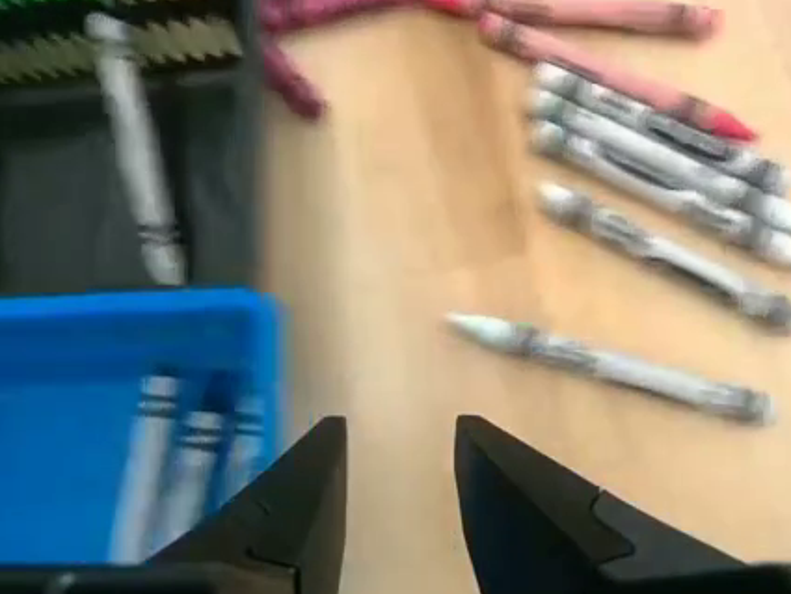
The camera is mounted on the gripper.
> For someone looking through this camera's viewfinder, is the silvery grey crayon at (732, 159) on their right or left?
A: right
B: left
A
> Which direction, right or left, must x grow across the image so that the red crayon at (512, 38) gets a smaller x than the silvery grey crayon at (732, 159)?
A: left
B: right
B
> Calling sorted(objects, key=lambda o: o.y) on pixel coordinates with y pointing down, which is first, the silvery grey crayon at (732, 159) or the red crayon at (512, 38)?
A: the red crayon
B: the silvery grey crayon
A
